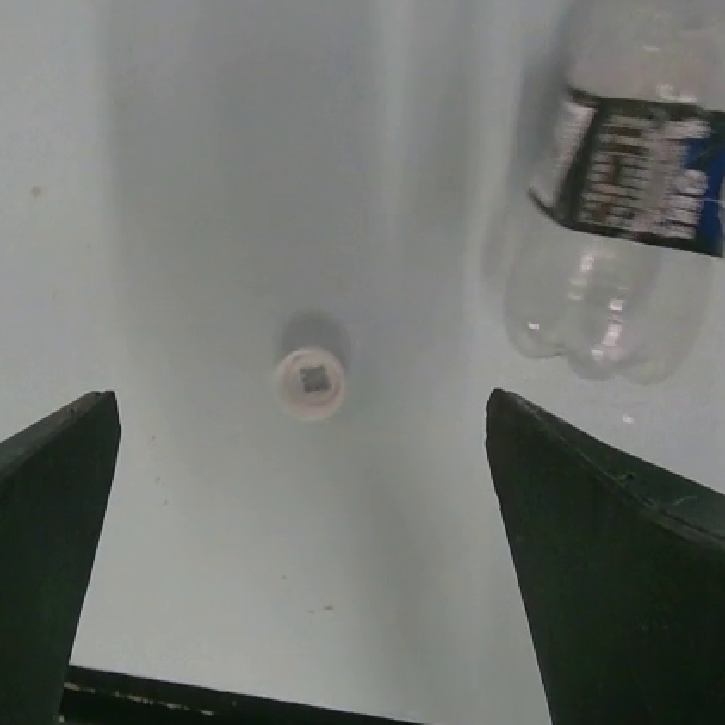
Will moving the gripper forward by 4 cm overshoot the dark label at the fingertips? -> no
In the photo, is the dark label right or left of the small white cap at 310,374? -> right
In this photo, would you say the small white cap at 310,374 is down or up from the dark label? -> down
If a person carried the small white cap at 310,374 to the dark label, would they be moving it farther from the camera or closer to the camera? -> closer
